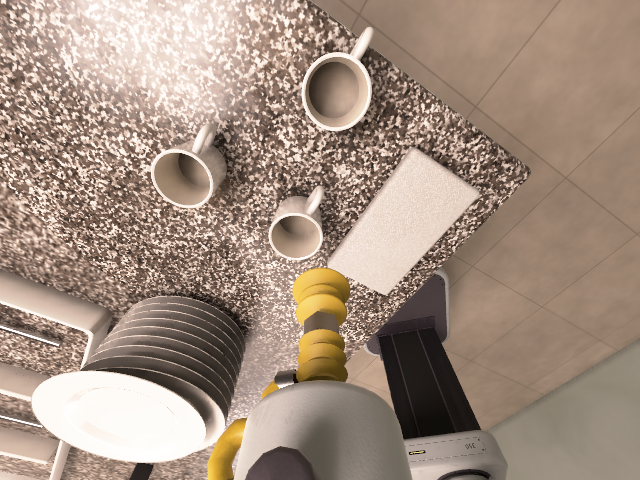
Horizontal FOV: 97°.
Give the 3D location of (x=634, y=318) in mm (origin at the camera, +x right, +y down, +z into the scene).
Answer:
(2011, 502, 1820)

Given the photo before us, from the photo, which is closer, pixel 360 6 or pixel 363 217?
pixel 363 217

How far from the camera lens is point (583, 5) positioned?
1.036m

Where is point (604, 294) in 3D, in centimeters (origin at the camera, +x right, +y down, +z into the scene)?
(171.9, 32.9, 172.0)

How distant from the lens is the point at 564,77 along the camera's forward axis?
3.773 ft

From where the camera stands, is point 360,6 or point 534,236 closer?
point 360,6

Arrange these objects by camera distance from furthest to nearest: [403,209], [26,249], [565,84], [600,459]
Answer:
[600,459] → [565,84] → [26,249] → [403,209]

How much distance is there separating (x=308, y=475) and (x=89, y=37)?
0.519 meters

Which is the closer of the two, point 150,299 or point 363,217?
point 363,217

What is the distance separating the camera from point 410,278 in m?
0.552

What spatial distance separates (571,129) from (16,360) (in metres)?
2.055

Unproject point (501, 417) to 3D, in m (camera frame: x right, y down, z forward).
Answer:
(1.521, 1.487, 2.385)

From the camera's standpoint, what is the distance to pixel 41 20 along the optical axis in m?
0.351

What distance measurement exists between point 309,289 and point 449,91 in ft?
4.420

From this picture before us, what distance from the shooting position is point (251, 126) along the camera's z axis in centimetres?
41.3

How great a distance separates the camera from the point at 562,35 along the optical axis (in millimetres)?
1081

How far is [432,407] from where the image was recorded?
1152mm

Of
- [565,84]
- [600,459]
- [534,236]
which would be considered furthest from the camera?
[600,459]

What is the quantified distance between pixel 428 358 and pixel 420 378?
0.364ft

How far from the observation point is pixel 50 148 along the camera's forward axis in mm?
428

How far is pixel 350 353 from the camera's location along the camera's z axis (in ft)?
2.165

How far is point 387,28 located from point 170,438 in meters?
1.372

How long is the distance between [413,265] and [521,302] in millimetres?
1664
